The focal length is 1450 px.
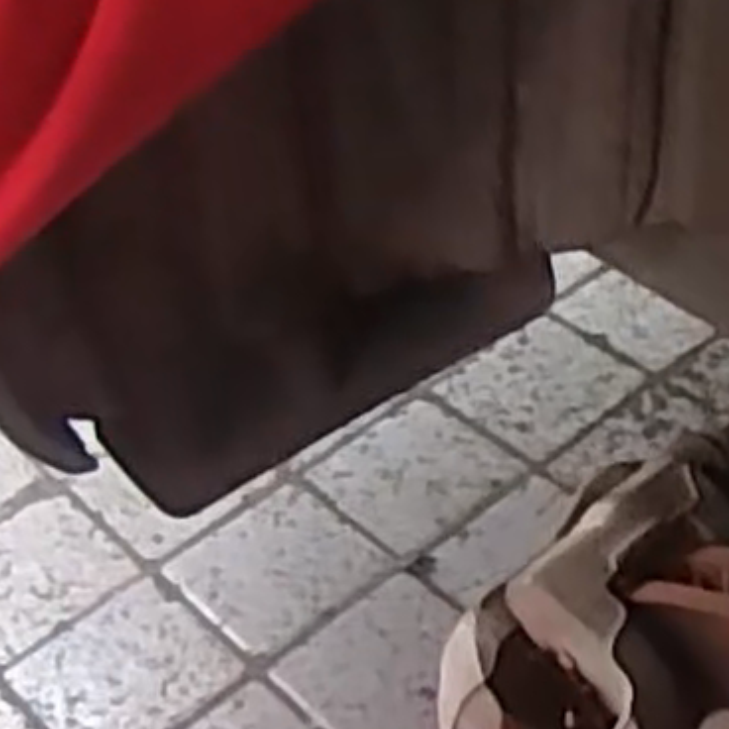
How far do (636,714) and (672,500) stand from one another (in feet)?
0.22

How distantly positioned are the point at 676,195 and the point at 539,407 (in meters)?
0.56

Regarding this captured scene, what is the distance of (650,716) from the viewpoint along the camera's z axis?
1.333 feet

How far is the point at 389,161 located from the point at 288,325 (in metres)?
0.10

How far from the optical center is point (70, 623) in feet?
3.82

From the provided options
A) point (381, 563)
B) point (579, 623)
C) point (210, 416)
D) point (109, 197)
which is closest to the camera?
point (579, 623)

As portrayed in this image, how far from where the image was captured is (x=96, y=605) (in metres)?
1.18

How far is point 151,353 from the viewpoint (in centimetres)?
69.1

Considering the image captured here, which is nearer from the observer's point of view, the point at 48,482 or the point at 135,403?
the point at 135,403

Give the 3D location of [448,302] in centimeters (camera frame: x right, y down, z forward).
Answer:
(4.8, -3.5, 82.2)

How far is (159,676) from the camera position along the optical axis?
1118mm

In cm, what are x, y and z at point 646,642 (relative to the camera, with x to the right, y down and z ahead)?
(8.2, 8.0, 41.3)

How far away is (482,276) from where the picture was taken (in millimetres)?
820

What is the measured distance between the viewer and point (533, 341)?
136.4cm

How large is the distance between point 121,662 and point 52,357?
538 mm

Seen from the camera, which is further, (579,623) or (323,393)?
(323,393)

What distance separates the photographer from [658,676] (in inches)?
16.17

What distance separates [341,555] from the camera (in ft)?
3.94

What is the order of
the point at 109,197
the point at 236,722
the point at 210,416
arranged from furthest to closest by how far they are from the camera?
1. the point at 236,722
2. the point at 210,416
3. the point at 109,197

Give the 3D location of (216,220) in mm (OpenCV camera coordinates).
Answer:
(-71, -68, 704)

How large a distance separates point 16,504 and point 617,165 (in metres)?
0.73

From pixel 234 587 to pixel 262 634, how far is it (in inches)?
2.31

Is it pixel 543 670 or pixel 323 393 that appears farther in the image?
pixel 323 393
